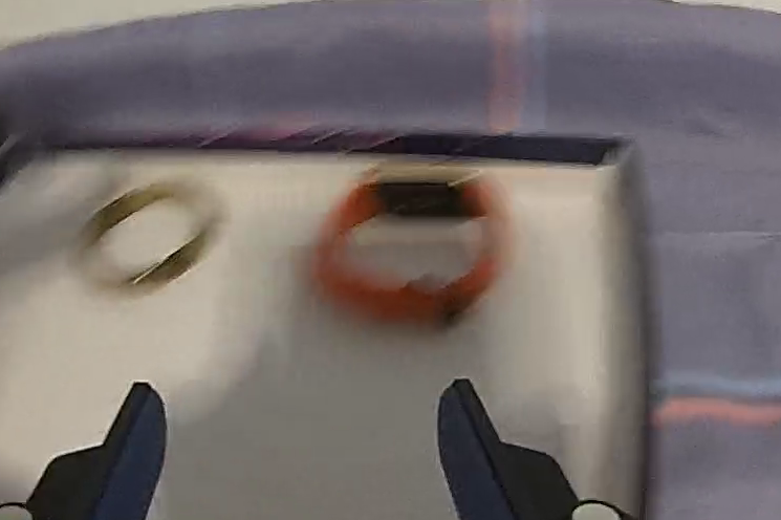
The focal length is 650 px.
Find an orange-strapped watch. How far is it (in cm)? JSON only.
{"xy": [413, 194], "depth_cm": 24.2}
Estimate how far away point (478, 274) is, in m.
0.210
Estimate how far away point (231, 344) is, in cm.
22.9
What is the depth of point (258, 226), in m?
0.271
